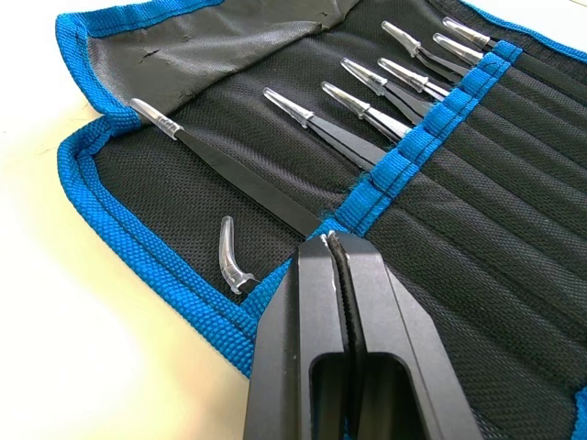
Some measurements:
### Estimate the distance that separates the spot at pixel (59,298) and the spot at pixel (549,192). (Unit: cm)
around 17 cm

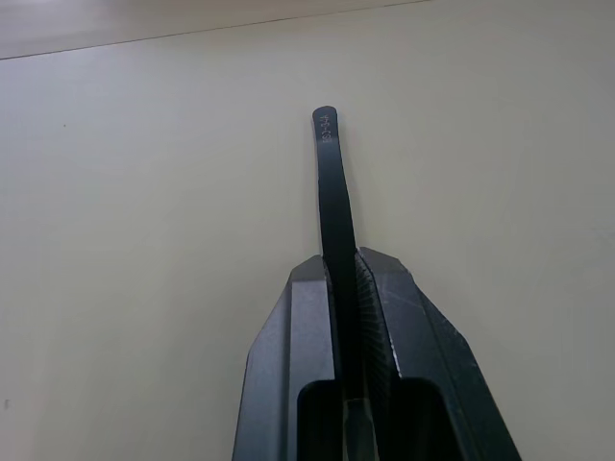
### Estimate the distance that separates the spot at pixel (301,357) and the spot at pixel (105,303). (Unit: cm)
around 7 cm

